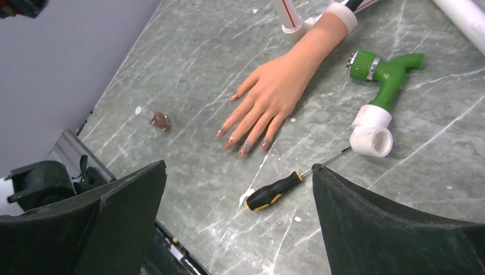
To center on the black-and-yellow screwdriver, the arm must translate right.
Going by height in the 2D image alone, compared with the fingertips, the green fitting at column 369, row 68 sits higher.
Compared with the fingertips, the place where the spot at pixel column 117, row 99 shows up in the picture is higher.
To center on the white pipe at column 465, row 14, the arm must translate right.
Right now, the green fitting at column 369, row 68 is 258 millimeters from the gripper tips.
